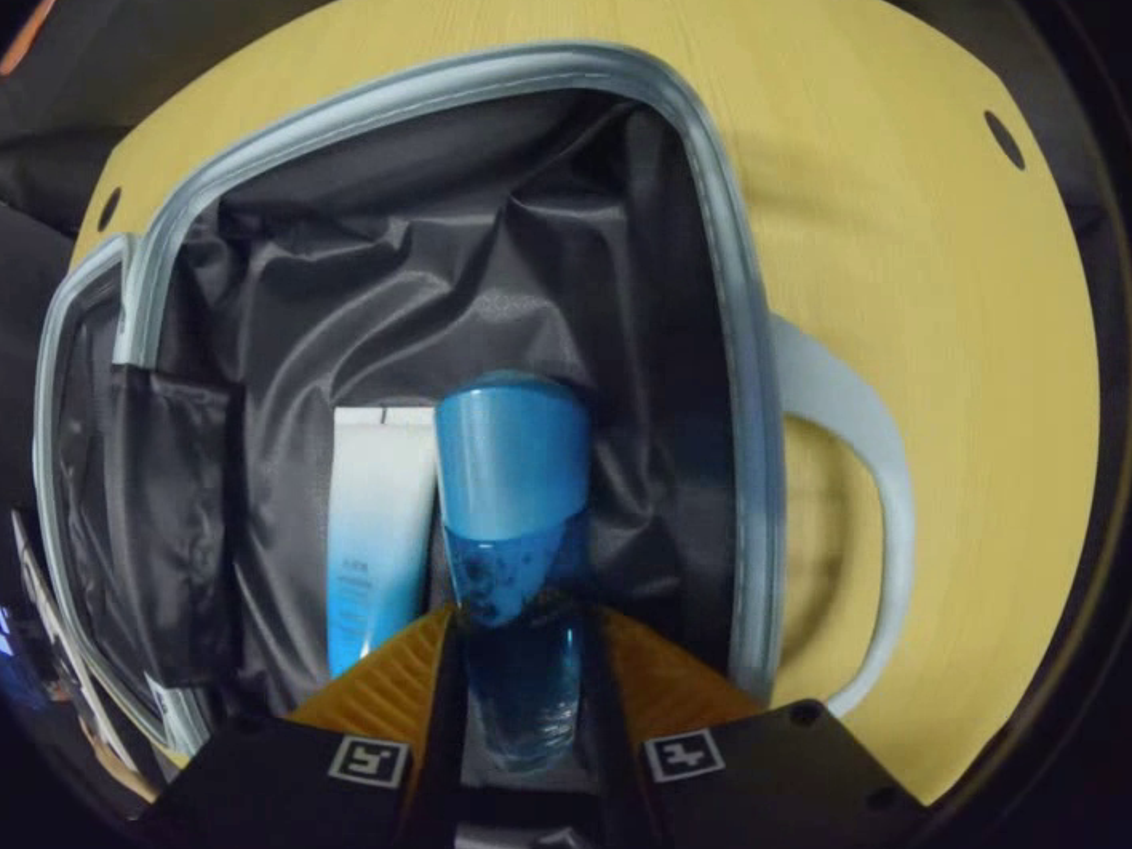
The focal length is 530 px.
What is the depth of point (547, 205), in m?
0.154
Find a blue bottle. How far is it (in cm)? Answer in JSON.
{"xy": [510, 418], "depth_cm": 12.2}
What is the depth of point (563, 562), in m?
0.124
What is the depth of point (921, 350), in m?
0.157
